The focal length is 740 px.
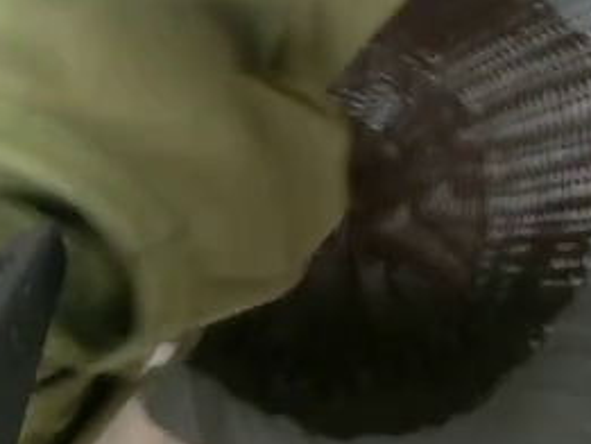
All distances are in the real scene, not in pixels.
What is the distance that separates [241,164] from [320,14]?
6.0 cm

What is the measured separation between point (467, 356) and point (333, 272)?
137mm

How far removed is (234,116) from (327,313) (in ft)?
1.629

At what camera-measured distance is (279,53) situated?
178 millimetres

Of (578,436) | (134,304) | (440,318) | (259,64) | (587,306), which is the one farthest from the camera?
(440,318)

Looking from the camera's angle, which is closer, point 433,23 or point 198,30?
point 198,30

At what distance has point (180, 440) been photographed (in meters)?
0.313

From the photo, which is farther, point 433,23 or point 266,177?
point 433,23

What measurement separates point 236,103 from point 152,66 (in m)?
0.019

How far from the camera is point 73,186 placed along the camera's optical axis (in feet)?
0.420

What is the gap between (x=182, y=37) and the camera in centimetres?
15.0

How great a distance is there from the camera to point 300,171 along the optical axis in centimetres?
16.6

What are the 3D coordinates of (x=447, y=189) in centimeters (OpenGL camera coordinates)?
(13.8, 3.0, -68.1)

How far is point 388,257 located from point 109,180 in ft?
1.770

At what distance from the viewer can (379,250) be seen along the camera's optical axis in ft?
2.145

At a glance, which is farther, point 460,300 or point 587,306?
point 460,300

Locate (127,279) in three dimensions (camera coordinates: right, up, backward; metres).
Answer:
(-0.031, -0.011, -0.134)

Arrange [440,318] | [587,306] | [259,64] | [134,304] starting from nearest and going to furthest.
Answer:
[134,304] < [259,64] < [587,306] < [440,318]

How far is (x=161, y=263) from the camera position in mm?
129

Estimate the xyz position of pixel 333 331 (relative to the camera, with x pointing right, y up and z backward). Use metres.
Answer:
(0.032, -0.095, -0.630)

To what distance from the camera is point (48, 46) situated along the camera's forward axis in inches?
5.56

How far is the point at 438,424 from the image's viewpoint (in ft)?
1.646
